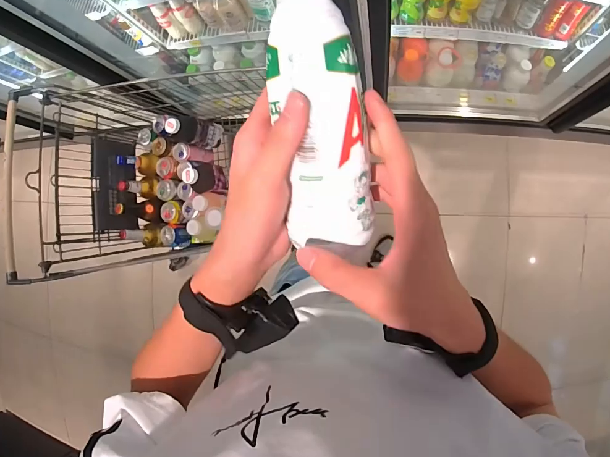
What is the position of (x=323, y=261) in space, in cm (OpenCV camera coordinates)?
(1.1, 2.0, 23.4)

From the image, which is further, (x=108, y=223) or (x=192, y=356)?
(x=108, y=223)

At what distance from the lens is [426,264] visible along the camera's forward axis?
234 millimetres

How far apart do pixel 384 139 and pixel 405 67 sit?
3.049 ft

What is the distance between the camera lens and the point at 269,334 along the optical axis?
1.025 feet

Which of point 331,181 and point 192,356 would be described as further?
point 192,356

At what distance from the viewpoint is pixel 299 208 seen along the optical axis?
256 mm

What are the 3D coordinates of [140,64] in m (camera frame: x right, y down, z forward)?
(-0.492, -0.485, 0.982)

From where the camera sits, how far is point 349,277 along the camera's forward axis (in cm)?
22.9

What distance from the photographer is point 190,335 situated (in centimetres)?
32.1

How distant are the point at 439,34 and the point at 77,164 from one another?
1030 millimetres

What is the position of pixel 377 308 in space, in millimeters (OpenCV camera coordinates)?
(46, 50, 233)

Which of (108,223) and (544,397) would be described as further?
(108,223)

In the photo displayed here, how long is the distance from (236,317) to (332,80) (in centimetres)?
20.3

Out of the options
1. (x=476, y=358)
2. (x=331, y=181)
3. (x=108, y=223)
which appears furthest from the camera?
(x=108, y=223)

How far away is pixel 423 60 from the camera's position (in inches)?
39.44

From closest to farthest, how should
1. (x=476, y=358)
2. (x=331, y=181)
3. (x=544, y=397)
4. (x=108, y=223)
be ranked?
(x=331, y=181) → (x=476, y=358) → (x=544, y=397) → (x=108, y=223)

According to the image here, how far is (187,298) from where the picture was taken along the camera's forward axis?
298 millimetres

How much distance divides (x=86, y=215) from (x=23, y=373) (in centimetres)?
180.9

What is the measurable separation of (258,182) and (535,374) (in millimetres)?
349

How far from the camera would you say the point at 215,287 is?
285mm

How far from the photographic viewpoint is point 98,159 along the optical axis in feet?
2.96

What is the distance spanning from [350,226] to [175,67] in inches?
45.03
